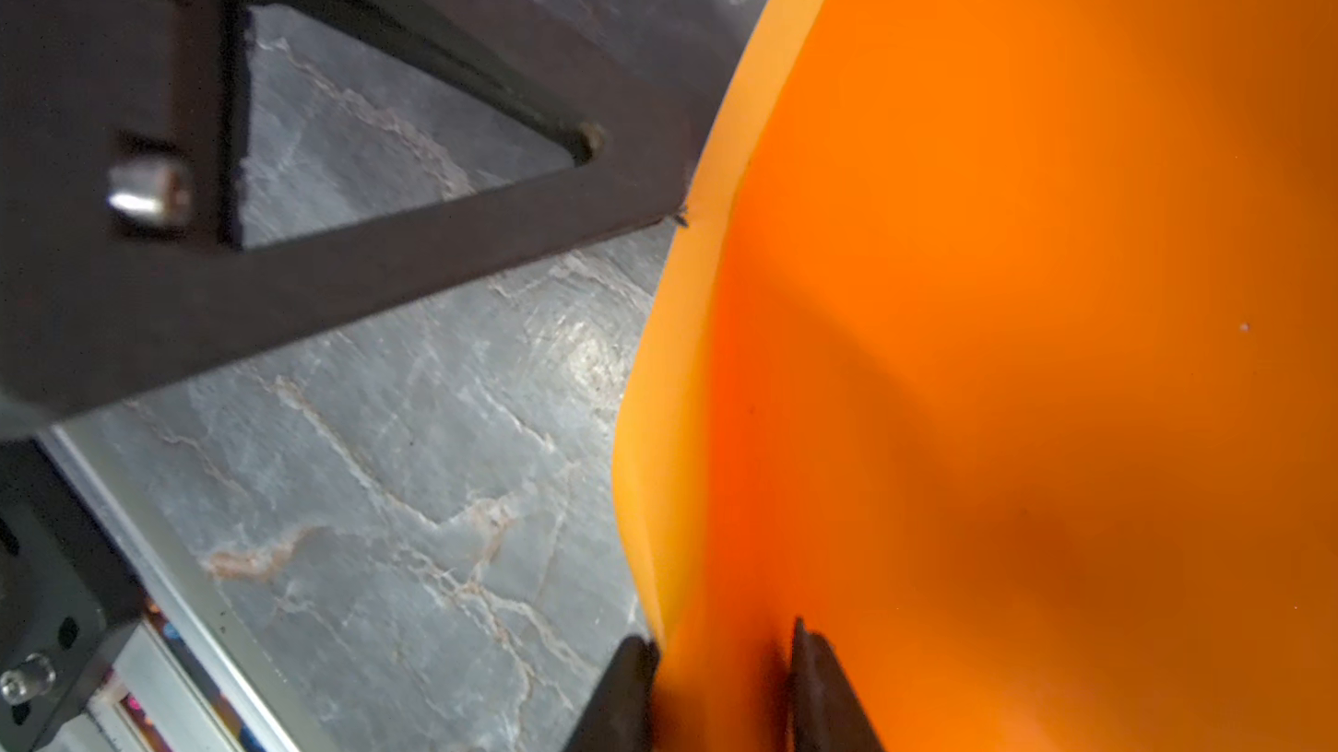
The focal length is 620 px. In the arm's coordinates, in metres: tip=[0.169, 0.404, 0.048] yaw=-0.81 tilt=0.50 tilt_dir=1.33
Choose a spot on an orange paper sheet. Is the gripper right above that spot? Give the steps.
Orange paper sheet: at (1167, 262)
Going straight down, the gripper lands at: (710, 672)
Gap right in the image: about 0.071 m
Gap up in the image: about 0.058 m
Image right, in the arm's axes = (cos(yaw), sin(yaw)) = (cos(-0.81), sin(-0.81)) = (0.689, -0.724)
Image up, in the arm's axes = (-sin(yaw), cos(yaw)) = (0.724, 0.689)
Move = gap right * image right + gap up * image up = 0.071 * (0.689, -0.724) + 0.058 * (0.724, 0.689) = (0.091, -0.011) m
Target = tip + move = (0.169, 0.404) + (0.091, -0.011) = (0.260, 0.393) m
Length of the move = sqrt(0.091^2 + (-0.011)^2) = 0.092 m
Lined up (within 0.02 m)? 0.092 >= 0.02, so no
